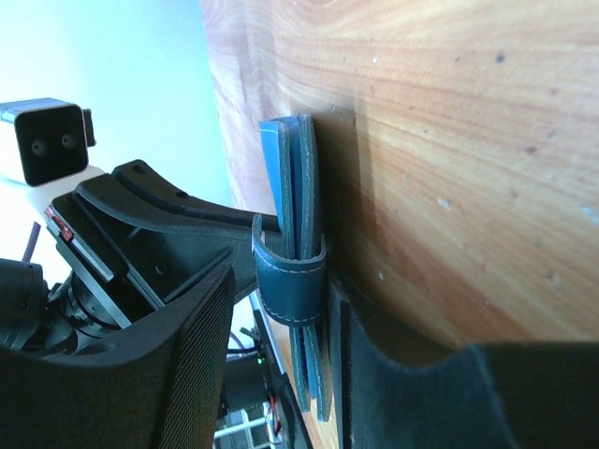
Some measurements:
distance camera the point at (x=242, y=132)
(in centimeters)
Depth: 37 centimeters.
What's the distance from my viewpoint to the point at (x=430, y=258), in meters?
I'd estimate 0.09 meters.
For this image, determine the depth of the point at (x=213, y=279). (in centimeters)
Depth: 12 centimeters.
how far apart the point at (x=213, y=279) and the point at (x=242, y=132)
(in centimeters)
I get 27 centimeters.
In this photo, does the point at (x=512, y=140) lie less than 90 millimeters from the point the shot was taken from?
yes
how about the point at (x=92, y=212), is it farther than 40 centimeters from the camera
no
